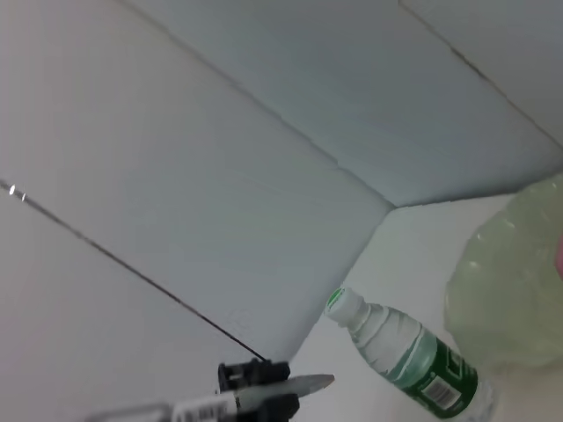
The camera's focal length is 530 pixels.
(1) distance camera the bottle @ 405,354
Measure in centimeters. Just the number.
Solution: 46.7
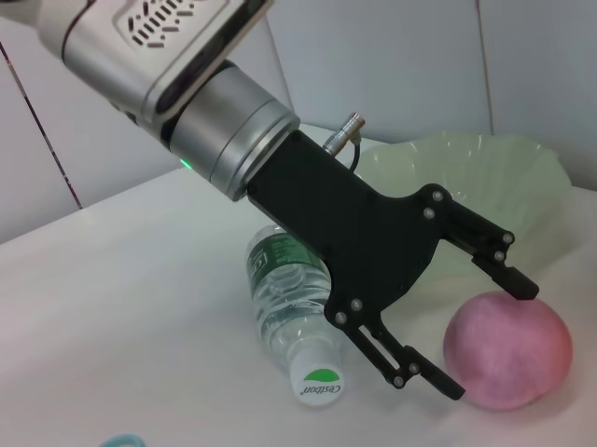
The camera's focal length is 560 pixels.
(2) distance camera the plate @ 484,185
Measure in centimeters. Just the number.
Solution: 52.3
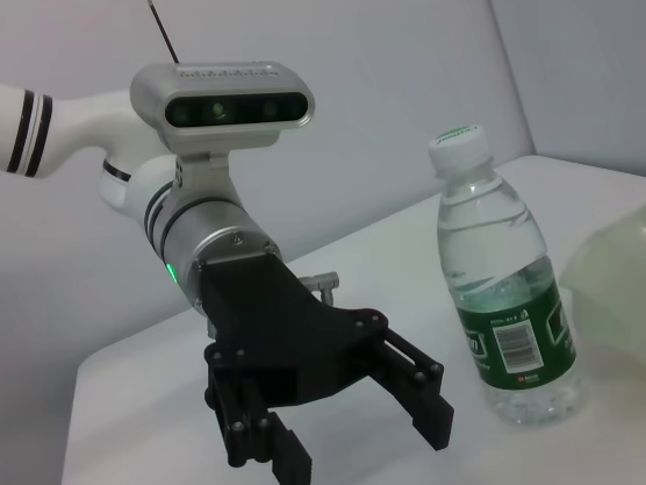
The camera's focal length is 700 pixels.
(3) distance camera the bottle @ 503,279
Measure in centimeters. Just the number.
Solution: 38.2
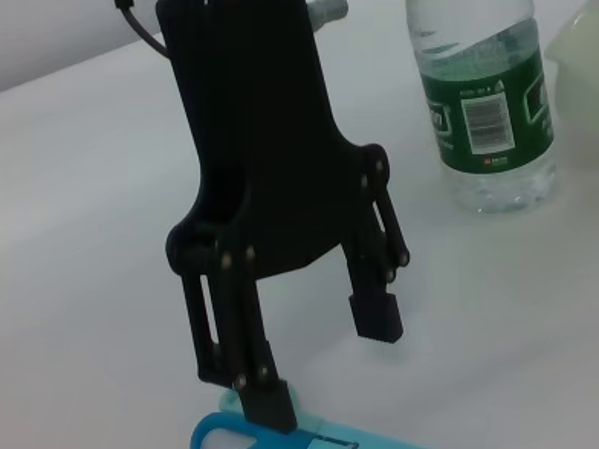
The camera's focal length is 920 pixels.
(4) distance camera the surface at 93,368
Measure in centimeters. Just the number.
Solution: 46.8
